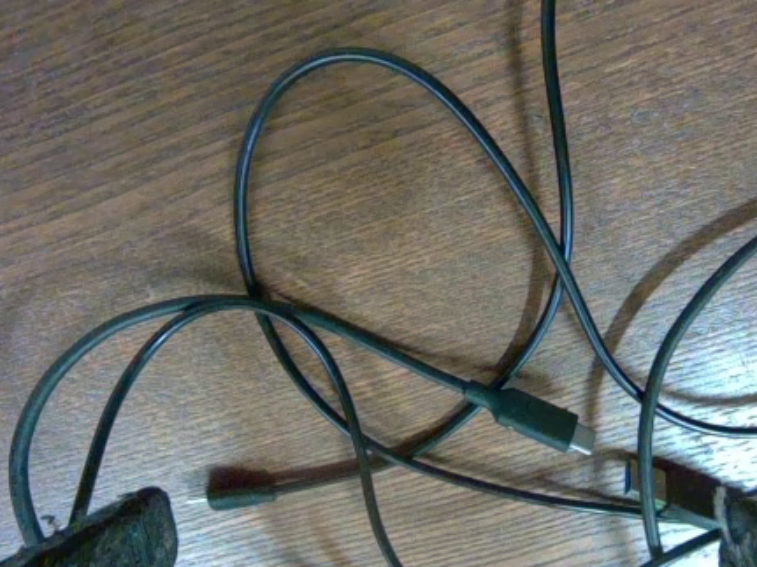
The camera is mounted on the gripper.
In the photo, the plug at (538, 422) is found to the right of the gripper.
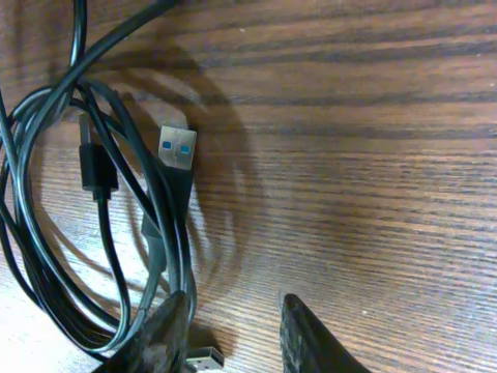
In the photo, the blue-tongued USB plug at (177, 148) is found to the left of the gripper.
